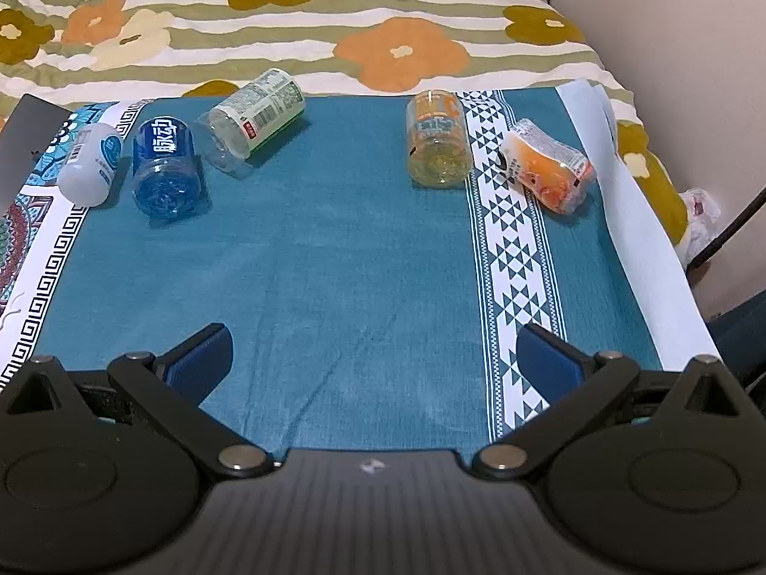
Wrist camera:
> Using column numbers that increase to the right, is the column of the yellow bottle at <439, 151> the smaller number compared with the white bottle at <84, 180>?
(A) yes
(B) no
B
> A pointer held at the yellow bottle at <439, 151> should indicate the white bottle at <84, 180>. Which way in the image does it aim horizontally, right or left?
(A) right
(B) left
B
